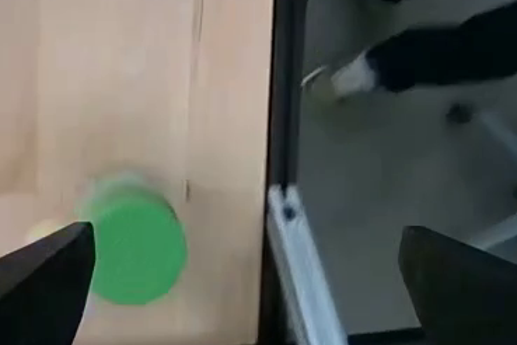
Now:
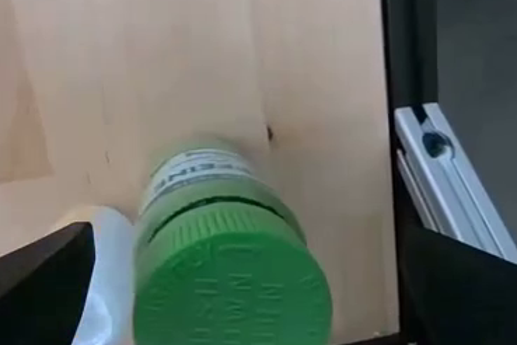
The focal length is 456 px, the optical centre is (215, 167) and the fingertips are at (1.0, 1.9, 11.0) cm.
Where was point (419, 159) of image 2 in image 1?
[278, 220]
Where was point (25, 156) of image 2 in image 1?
[21, 177]
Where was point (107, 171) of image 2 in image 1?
[76, 198]
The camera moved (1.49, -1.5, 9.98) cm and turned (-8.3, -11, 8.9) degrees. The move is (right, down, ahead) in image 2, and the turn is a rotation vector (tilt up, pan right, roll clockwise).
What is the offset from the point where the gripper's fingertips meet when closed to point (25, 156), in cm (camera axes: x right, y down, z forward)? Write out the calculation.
Same point in image 1: (21, 177)
Lens distortion: small
Without the rotation = (21, 177) rotated by (8.3, 11, -8.9) degrees = (116, 134)
Parallax in x = 116 - 25 = 91 px
Pixels from centre = 116 - 215 = -99 px
Depth = (focal length * move right - pixels from centre * move ahead) / parallax = (456 * 1.49 - (-99) * 9.98) / 91 = (679.44 - (-988.02)) / 91 = 1667.46 / 91 = 18.3 cm
Right of the camera = (x - centre x) * depth / focal length = (25 - 215) * 18.3 / 456 = -7.6 cm
Down from the camera = (y - centre y) * depth / focal length = (156 - 167) * 18.3 / 456 = -0.4 cm
Offset = (right, down, depth) - fingertips = (-7.6, -0.4, 18.3) - (1.0, 1.9, 11.0) = (-8.6, -2.3, 7.3) cm
Between the fingers? no
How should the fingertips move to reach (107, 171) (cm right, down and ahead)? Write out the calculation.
Same point in image 1: (76, 198)
Lens distortion: small
Without the rotation = (76, 198) rotated by (8.3, 11, -8.9) degrees = (169, 146)
Parallax in x = 169 - 107 = 62 px
Pixels from centre = 169 - 215 = -46 px
Depth = (focal length * move right - pixels from centre * move ahead) / parallax = (456 * 1.49 - (-46) * 9.98) / 62 = (679.44 - (-459.08)) / 62 = 1138.52 / 62 = 18.4 cm
Right of the camera = (x - centre x) * depth / focal length = (107 - 215) * 18.4 / 456 = -4.4 cm
Down from the camera = (y - centre y) * depth / focal length = (171 - 167) * 18.4 / 456 = 0.2 cm
Offset = (right, down, depth) - fingertips = (-4.4, 0.2, 18.4) - (1.0, 1.9, 11.0) = (-5.4, -1.7, 7.4) cm
Between the fingers? no
